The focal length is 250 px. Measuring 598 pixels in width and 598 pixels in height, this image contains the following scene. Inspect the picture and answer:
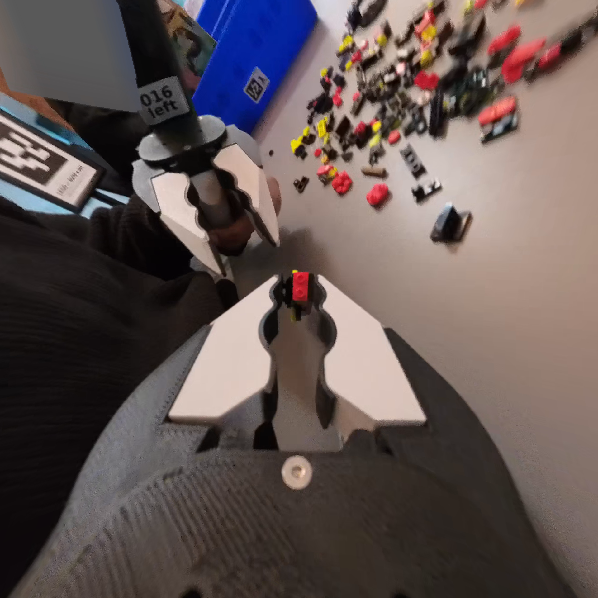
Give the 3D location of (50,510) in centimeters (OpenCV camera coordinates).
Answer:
(-13.5, 11.5, 13.6)

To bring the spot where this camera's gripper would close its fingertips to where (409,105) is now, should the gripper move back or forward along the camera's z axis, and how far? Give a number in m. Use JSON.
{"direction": "forward", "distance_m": 0.035}

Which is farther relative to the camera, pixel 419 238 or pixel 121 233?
pixel 121 233

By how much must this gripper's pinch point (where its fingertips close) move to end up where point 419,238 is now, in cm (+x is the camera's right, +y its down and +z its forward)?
(7.4, -2.3, 0.2)

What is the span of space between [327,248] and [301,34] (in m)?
0.418

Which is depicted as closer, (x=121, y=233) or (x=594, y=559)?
(x=594, y=559)

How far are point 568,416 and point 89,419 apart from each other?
0.825 feet

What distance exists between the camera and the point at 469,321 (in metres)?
0.121

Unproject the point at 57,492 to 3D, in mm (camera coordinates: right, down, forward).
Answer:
(-135, 108, 141)

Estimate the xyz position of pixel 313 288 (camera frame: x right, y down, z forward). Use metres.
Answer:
(0.008, -0.006, 0.139)

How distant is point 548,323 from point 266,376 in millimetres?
114

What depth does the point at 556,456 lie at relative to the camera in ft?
0.292

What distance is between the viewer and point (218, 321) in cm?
9.6

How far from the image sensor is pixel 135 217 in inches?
12.78

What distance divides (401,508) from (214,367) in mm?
57

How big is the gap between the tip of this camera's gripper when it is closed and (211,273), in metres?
0.262

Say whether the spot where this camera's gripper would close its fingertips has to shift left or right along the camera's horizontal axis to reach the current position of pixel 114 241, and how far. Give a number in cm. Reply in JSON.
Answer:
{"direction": "left", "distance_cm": 25.6}

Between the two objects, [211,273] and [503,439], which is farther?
[211,273]

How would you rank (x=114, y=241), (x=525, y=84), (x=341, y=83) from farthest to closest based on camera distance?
(x=114, y=241) > (x=341, y=83) > (x=525, y=84)

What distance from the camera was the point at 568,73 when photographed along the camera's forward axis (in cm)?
12.3

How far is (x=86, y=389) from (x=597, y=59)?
0.342 meters

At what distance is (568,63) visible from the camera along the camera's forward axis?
0.124 metres

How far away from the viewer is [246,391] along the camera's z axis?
0.070 meters

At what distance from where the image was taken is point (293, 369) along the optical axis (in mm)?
200

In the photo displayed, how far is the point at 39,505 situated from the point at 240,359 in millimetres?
161

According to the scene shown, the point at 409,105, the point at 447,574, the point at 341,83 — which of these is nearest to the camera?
the point at 447,574

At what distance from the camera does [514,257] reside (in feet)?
0.381
